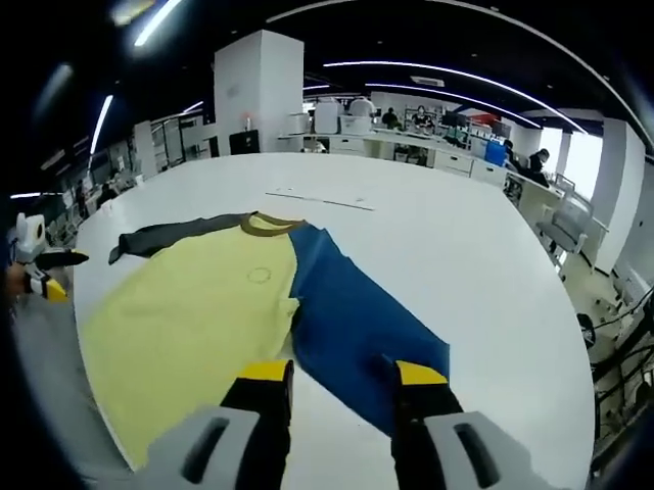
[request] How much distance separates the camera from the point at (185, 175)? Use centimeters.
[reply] Around 90.1 cm.
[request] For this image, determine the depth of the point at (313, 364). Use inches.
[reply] Around 7.0 in.
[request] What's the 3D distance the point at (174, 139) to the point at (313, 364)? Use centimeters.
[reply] Just about 696.1 cm.
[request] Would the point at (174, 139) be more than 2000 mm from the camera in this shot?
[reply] yes
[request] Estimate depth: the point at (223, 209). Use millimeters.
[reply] That's 459 mm.
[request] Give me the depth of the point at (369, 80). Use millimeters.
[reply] Its depth is about 4888 mm.
